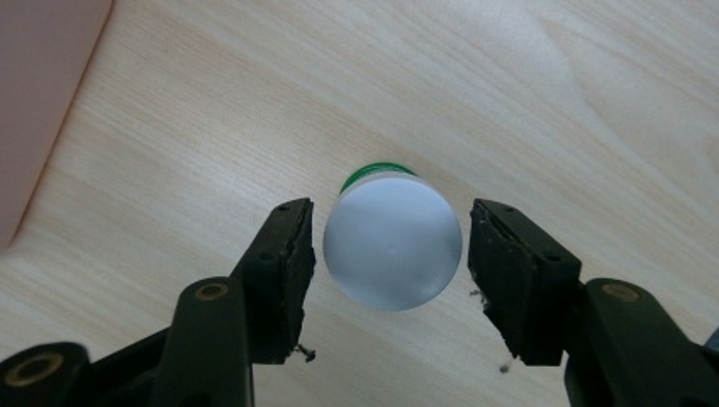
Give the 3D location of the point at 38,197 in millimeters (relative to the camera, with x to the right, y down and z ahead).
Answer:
(-141, -2, 160)

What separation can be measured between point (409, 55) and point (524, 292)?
0.108m

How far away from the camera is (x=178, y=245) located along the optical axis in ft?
0.538

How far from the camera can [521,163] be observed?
0.155 metres

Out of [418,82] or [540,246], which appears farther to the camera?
[418,82]

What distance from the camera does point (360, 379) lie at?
0.573 ft

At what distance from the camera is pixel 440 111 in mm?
152

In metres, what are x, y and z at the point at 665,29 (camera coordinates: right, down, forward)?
(0.121, -0.068, 0.144)

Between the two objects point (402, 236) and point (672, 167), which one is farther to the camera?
point (672, 167)

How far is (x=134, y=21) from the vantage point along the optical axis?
14.6 centimetres

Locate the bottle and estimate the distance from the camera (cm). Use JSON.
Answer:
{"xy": [394, 243], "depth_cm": 8.7}

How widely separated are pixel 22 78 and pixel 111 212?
0.196 feet

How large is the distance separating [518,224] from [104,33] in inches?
6.67

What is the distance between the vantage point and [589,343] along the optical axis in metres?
0.062

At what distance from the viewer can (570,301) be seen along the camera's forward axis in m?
0.070

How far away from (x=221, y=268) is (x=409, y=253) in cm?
10.9

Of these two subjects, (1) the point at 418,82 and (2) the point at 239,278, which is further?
(1) the point at 418,82

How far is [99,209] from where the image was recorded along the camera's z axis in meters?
0.161
